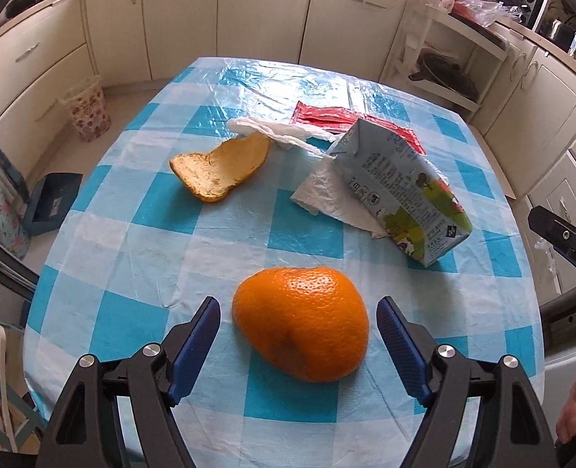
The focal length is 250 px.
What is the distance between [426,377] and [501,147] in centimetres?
94.2

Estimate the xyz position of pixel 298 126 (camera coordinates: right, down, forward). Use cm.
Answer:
(0.8, -9.0, 19.4)

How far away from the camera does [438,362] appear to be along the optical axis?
6.4 cm

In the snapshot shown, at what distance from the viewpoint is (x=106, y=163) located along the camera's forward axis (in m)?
0.190

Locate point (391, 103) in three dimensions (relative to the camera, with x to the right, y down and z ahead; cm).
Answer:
(15.1, -19.2, 30.5)

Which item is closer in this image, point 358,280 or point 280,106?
point 358,280

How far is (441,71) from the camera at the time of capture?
655mm

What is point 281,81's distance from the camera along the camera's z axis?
29.3cm

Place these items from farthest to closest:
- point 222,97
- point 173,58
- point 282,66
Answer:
point 173,58 > point 282,66 > point 222,97

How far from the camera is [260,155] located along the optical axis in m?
0.189

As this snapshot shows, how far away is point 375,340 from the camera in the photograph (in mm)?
142

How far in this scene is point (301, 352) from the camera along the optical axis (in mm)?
113

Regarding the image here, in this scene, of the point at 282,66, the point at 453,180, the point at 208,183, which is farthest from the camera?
the point at 282,66

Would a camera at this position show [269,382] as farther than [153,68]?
No

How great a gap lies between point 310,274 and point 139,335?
0.371 feet

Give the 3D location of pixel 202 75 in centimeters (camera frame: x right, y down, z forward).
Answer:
(-12.4, -22.5, 28.6)

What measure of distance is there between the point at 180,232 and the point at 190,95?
0.659 ft

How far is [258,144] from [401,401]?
216 mm

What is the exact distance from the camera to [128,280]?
0.142m

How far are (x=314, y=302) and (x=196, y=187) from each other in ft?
0.392

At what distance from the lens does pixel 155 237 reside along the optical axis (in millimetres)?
161

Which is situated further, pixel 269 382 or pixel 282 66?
pixel 282 66

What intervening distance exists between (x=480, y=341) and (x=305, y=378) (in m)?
0.149
